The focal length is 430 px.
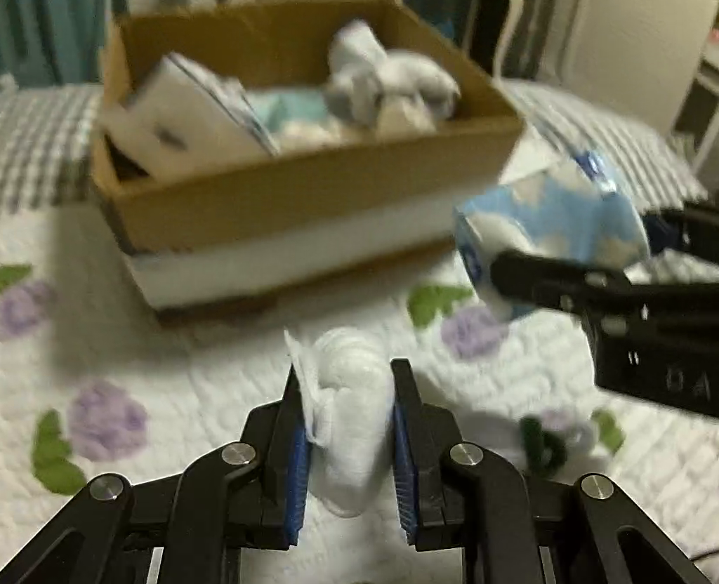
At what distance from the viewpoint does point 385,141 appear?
0.180 metres

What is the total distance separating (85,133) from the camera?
297 millimetres

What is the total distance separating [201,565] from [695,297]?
13.2 cm

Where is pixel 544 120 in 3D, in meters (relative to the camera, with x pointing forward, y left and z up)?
(0.386, -0.189, 0.170)

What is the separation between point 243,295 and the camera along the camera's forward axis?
22.6cm

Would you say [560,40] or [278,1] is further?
[560,40]

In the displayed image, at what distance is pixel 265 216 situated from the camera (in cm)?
18.2

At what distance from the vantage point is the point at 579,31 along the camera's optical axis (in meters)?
1.894

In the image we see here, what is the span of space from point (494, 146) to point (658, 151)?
329 millimetres

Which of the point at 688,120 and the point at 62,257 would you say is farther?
the point at 688,120

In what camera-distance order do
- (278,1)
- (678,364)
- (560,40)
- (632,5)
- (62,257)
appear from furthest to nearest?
(560,40) > (632,5) > (278,1) > (62,257) > (678,364)

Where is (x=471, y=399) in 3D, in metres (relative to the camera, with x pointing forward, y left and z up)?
(0.234, -0.063, -0.061)

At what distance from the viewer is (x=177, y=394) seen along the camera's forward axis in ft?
0.673

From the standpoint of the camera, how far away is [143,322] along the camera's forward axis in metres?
0.222

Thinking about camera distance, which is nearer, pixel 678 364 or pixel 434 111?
pixel 678 364

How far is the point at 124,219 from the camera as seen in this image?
15.0 centimetres

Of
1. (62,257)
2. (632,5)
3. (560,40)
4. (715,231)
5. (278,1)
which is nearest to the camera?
(715,231)

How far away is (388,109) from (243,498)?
0.220 metres

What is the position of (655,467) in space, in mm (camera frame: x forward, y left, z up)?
(203, -180, -110)

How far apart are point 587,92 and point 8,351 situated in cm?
265.0

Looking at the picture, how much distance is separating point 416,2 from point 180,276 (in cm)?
228.4

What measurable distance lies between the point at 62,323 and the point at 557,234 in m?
0.256

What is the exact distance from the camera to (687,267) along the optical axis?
0.973 feet
